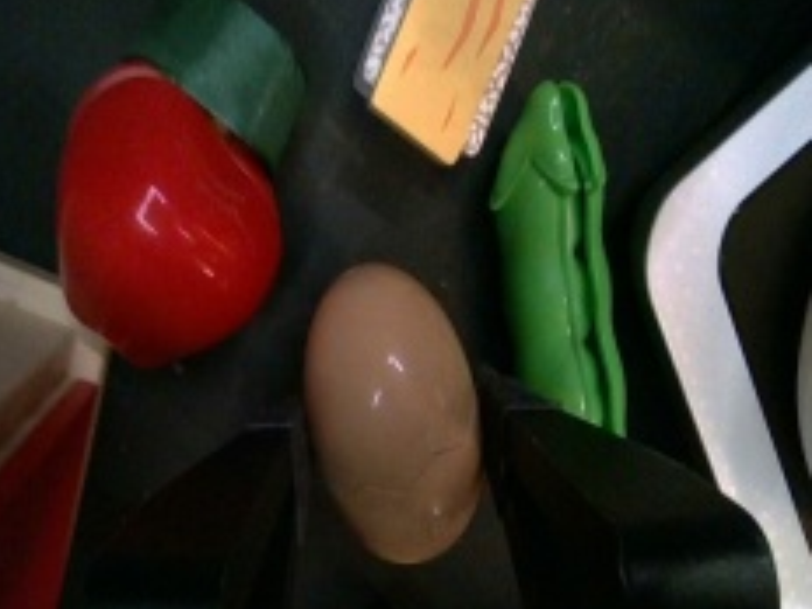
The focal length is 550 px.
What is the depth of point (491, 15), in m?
0.144
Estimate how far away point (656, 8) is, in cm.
18.4
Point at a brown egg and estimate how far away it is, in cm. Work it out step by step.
Pixel: (390, 397)
Edge pixels: (313, 427), (475, 398)
Size in the image = sqrt((475 - 313)**2 + (427 - 398)**2) = 165 px
Physical size ~ 3.9 cm
Distance from the camera = focal length * physical size / size in the image = 550 * 3.9 / 165 = 13.0 cm
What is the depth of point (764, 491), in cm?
17.7
